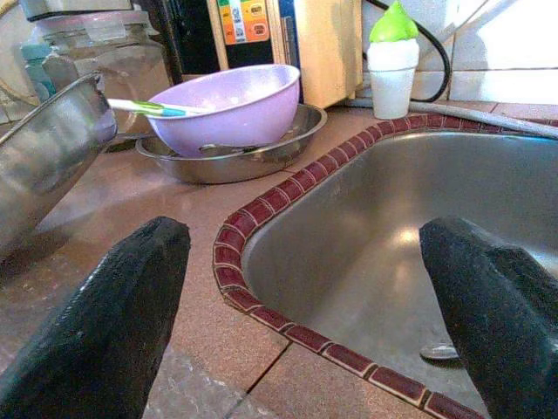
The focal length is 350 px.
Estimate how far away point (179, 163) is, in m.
0.285
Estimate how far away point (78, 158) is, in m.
0.214
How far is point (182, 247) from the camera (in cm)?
9.0
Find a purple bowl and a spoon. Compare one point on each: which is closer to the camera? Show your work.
Purple bowl: pixel (247, 109), depth ≈ 27.0 cm
Spoon: pixel (427, 351), depth ≈ 30.3 cm
Depths: 27.0 < 30.3
Closer to the camera: purple bowl
